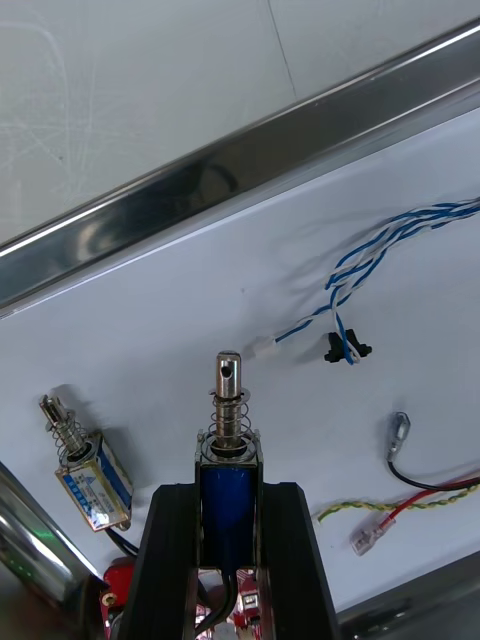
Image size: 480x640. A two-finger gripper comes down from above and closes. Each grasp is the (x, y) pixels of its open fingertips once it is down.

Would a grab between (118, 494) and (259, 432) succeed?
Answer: No

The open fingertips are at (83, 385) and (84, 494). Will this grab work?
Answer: No

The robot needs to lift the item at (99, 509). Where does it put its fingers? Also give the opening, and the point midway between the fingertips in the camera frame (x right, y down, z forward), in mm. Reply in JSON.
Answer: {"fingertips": [[35, 471], [136, 433]], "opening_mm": 37, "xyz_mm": [-50, 49, 135]}

